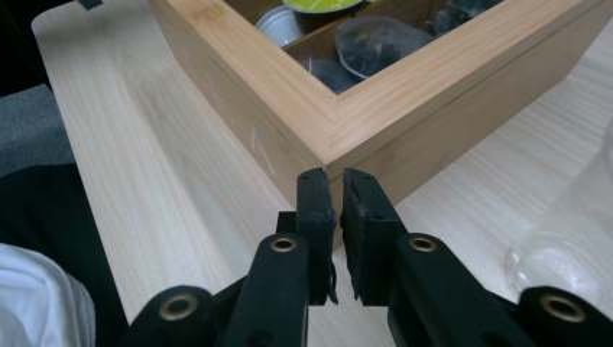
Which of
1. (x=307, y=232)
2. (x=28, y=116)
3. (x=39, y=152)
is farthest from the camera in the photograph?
(x=28, y=116)

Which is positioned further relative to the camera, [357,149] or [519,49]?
[519,49]

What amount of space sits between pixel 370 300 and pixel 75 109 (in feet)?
0.96

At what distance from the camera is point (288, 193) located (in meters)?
0.18

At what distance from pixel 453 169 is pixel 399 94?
0.10 metres

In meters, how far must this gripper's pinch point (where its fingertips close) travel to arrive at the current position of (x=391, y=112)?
0.04

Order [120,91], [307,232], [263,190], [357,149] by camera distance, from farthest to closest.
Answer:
[120,91], [263,190], [357,149], [307,232]

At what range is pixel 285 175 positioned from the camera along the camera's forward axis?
16.5 cm

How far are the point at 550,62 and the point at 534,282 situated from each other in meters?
0.13

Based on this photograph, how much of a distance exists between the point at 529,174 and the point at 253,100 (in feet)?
0.58

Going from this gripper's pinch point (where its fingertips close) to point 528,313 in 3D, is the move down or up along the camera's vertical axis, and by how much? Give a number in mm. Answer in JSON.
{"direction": "down", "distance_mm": 18}

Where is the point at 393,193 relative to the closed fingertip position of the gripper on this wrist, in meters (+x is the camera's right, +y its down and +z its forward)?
(0.039, 0.004, 0.060)

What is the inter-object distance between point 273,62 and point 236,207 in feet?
0.32

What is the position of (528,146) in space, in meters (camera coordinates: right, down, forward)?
(0.148, -0.018, 0.208)

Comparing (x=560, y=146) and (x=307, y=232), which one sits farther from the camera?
(x=560, y=146)

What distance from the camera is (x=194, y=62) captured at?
0.21 m

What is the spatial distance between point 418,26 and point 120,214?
0.23 m

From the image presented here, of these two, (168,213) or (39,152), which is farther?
(39,152)

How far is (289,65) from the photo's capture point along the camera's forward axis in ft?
0.44

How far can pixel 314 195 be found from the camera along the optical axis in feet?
0.26

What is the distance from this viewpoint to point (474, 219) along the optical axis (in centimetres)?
18.2

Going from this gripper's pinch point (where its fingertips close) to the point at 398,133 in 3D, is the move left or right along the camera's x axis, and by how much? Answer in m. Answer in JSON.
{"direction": "right", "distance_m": 0.027}

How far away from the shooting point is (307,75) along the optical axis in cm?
13.1

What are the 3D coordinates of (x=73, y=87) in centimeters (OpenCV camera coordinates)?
(-20.9, -7.7, 28.0)

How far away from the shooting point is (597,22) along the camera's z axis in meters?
0.19

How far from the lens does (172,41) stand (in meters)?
0.24

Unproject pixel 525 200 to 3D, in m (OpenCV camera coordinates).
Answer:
(0.131, 0.016, 0.187)
